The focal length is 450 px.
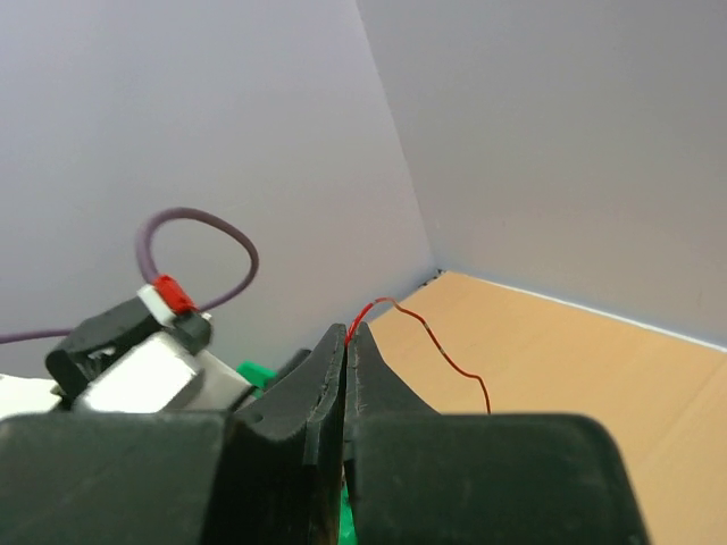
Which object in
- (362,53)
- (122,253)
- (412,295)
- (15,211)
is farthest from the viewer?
(412,295)

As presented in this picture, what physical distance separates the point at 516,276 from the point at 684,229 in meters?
0.304

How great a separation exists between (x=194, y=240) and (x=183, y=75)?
24.3 cm

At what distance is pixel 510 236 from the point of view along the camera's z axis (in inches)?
30.35

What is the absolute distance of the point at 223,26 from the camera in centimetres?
66.4

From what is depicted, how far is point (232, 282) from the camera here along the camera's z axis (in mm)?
757

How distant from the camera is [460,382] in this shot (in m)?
0.648

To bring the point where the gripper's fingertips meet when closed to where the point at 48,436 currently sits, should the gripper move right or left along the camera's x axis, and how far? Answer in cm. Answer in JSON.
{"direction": "left", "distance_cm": 1.9}

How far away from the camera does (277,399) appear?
8.5cm

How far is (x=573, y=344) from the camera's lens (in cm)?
64.2

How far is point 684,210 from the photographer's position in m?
0.518

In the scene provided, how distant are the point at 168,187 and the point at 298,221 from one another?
0.220m

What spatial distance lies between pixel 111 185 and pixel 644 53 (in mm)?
683

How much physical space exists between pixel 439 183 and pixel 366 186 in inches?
5.44

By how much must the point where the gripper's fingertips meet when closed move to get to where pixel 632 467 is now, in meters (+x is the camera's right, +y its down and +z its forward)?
(0.280, 0.178, 0.308)

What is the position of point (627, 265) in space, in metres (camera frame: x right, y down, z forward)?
(0.361, -0.015, 0.615)

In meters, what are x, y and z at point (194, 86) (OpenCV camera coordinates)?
(-0.254, -0.280, 0.661)

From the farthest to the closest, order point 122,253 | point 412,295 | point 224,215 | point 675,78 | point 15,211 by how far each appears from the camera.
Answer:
point 412,295 → point 224,215 → point 122,253 → point 15,211 → point 675,78

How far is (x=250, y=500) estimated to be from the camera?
3.9cm

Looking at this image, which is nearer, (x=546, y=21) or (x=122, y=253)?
(x=546, y=21)

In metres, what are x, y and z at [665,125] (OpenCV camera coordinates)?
(0.330, -0.166, 0.490)

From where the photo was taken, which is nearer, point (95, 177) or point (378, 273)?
point (95, 177)

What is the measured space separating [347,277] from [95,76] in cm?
51.0

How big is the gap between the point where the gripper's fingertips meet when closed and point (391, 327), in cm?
68.7

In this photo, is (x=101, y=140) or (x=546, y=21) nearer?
(x=546, y=21)

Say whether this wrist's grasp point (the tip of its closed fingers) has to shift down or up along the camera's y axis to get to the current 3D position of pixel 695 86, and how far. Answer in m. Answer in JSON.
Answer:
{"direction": "up", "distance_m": 0.211}

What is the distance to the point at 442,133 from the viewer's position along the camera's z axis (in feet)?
2.542
